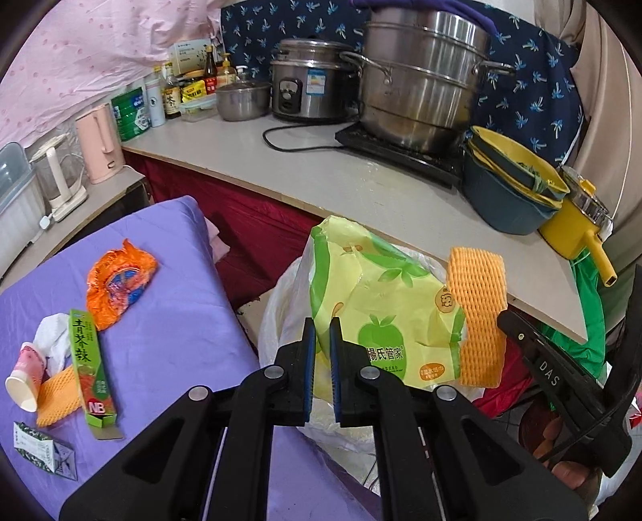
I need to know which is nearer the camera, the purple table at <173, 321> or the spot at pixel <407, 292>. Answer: Should be the spot at pixel <407, 292>.
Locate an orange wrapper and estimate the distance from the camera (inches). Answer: <116, 281>, 9.9 inches
